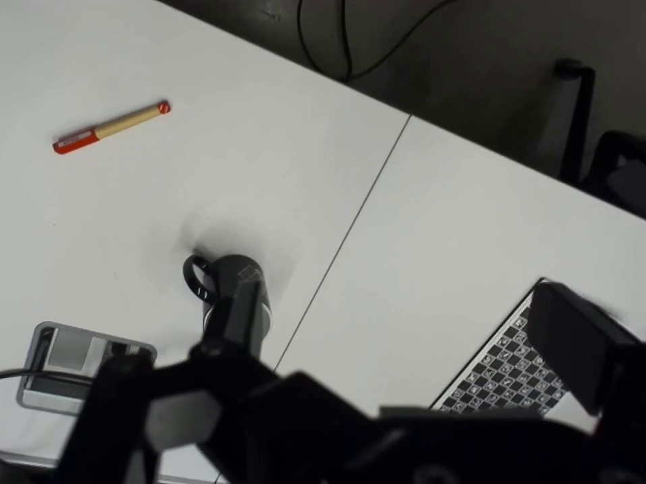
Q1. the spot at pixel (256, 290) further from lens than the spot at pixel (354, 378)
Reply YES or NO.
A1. NO

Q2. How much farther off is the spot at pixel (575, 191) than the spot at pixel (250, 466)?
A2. 599 mm

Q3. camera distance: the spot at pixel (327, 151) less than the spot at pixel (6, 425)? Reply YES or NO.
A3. YES

